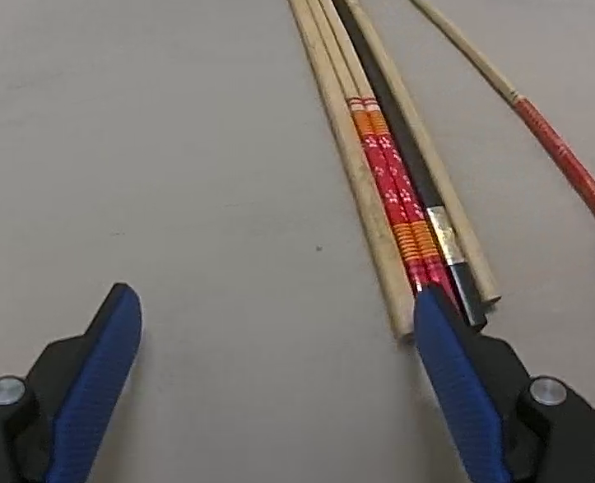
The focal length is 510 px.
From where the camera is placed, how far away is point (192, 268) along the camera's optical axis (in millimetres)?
142

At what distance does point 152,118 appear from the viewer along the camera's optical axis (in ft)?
0.56

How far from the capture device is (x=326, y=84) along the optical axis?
0.18 meters

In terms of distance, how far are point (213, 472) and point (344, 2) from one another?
7.91 inches

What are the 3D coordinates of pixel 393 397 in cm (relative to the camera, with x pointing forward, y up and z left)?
(12.8, -4.2, -2.5)

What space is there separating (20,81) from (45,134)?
0.04 m

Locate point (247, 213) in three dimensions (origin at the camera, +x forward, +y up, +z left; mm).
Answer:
(154, 8, 15)

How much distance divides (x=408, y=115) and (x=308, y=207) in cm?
5.5

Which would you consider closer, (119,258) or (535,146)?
(119,258)

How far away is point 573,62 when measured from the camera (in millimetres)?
212

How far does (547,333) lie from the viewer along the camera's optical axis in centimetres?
13.9

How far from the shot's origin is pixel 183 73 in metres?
0.18

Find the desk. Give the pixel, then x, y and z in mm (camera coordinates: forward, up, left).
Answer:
(28, 123), at (165, 41, 100)

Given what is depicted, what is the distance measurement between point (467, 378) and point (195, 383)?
0.07 metres

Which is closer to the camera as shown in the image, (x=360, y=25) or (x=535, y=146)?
(x=535, y=146)

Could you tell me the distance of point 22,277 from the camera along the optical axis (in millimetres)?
135

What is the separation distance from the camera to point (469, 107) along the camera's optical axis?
186mm

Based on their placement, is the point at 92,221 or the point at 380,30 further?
the point at 380,30
